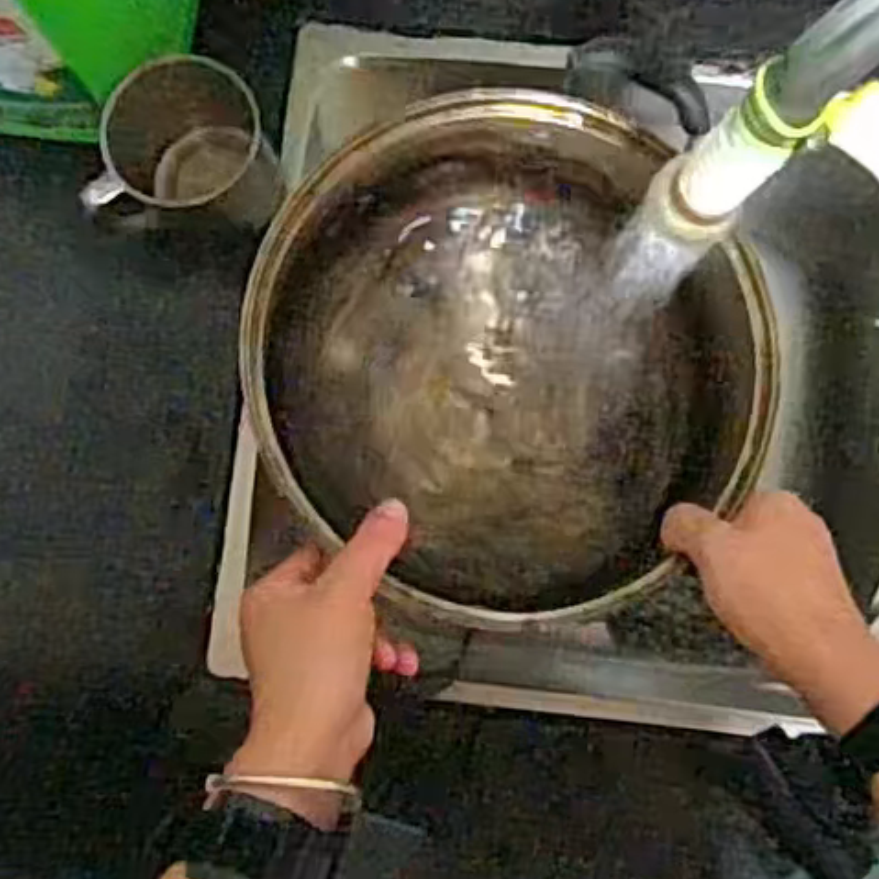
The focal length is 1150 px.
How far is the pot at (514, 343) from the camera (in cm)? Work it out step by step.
Edges: (508, 90), (508, 627)
Actual span: about 27.7 cm
Apparent span = 627 - 90 = 537 px
Distance from the camera = focal length * actual span / apparent span = 1150 * 27.7 / 537 = 59.3 cm
